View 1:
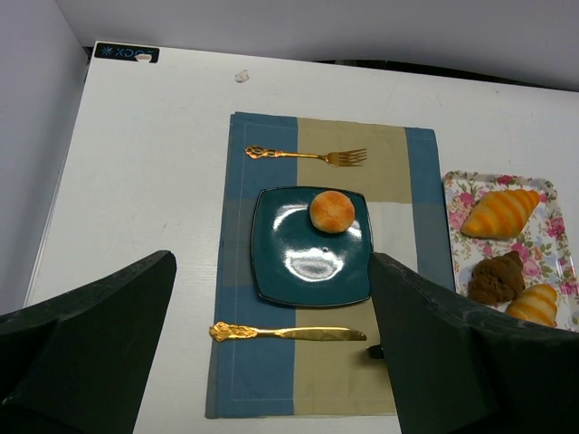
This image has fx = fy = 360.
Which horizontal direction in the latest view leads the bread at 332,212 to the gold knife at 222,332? left
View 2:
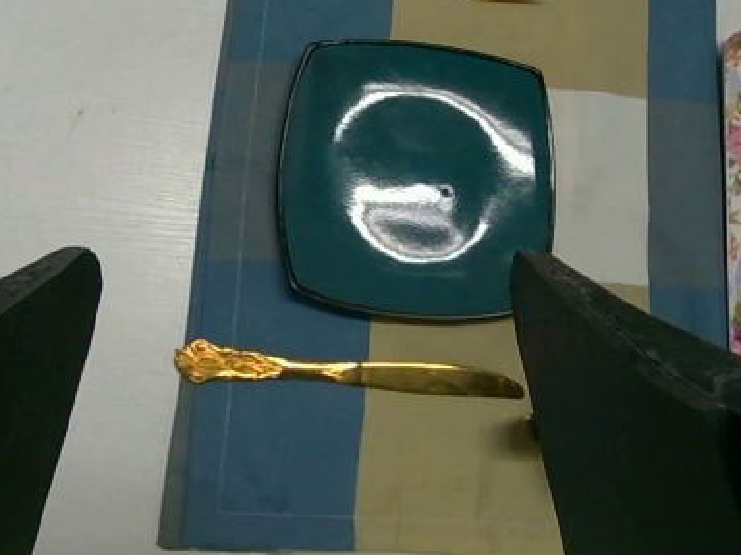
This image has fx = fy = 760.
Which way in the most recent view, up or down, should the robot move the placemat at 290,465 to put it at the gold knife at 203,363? up
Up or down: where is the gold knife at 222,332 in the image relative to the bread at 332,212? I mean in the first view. down
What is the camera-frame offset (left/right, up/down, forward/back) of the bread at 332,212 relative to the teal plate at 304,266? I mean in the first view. right by 4.2 centimeters, up by 7.8 centimeters and forward by 0.5 centimeters
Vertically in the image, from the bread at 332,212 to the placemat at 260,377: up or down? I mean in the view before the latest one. down
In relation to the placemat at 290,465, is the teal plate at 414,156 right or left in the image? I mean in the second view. right
